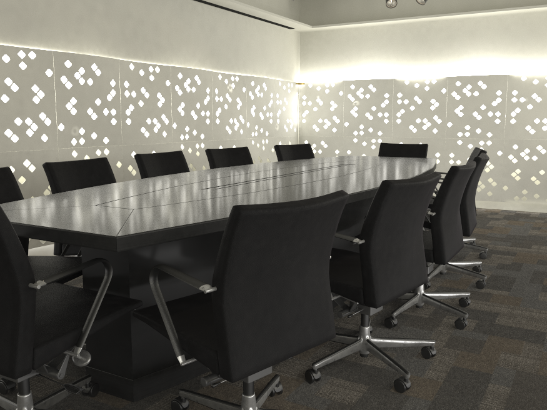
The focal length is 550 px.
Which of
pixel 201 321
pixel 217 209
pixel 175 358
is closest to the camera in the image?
pixel 201 321

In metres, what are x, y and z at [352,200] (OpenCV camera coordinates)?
(0.32, -0.02, 2.27)

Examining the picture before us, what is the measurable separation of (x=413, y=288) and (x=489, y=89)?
4.23m

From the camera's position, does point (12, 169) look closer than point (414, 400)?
No

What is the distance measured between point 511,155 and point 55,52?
4508mm

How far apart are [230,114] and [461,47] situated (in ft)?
8.48

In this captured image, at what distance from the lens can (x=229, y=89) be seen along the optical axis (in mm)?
5508

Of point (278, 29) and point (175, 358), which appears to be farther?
point (278, 29)

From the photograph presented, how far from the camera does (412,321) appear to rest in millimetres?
2649

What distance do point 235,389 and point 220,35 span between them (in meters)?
4.13

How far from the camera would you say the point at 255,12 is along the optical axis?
555 centimetres

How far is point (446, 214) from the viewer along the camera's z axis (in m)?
2.50

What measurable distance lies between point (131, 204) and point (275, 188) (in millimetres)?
683

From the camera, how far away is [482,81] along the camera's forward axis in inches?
224

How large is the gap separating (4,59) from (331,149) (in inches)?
157

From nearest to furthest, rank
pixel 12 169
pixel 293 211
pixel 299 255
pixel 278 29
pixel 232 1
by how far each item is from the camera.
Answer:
pixel 293 211 < pixel 299 255 < pixel 12 169 < pixel 232 1 < pixel 278 29

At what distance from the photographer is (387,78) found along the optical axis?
634 cm

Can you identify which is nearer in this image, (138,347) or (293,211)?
(293,211)

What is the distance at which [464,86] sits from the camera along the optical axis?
19.0ft

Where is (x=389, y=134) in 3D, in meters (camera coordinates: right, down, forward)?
(1.32, -0.80, 6.28)

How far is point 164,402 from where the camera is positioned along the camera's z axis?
1.91 meters

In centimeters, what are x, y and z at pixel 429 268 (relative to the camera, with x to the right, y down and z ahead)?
(75, 31, 268)

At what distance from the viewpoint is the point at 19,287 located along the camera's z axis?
1.38 meters
